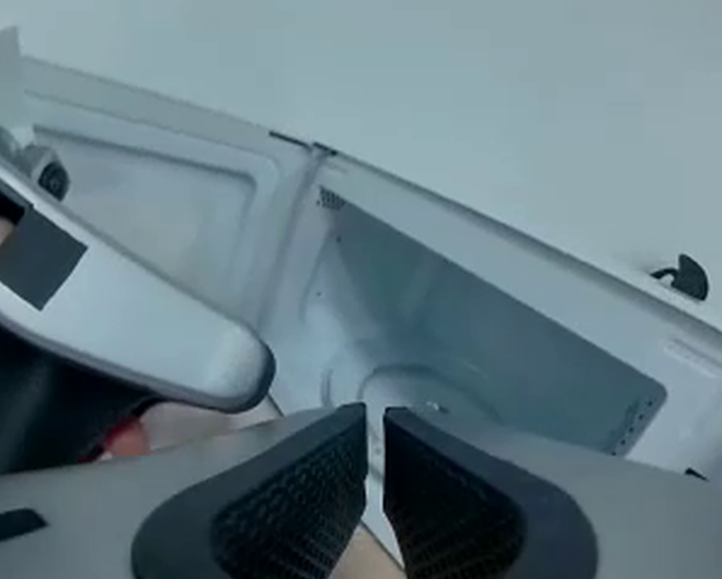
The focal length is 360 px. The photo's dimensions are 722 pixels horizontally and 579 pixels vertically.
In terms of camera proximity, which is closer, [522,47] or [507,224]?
[507,224]

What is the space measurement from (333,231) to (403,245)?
4.67 inches

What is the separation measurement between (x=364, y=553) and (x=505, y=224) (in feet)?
0.800

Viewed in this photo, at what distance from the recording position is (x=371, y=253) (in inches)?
16.01

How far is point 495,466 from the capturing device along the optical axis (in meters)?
0.073

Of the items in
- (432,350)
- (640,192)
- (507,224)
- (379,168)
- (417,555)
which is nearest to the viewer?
(417,555)

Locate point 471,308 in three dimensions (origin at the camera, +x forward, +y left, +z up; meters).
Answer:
(0.467, -0.142, -0.027)

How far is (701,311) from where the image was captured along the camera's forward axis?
0.385 ft

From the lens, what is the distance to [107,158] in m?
0.207

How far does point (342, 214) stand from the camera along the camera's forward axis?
33.4cm

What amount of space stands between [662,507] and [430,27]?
2.702 feet

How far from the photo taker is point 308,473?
86 mm

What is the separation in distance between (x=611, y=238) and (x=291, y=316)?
3.829 ft

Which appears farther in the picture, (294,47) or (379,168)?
(294,47)

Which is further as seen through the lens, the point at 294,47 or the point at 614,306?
the point at 294,47

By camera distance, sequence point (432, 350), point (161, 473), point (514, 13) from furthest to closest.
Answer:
point (514, 13) > point (432, 350) > point (161, 473)

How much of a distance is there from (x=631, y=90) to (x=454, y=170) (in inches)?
25.89

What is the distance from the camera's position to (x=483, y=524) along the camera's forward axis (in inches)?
2.75

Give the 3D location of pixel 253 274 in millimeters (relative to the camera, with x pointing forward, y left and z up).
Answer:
(322, 96, 12)

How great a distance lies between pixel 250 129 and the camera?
0.250 metres

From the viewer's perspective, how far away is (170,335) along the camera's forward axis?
0.079m

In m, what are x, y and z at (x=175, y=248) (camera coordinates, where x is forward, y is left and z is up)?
(0.271, 0.146, 0.029)

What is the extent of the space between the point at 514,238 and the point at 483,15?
2.500 feet
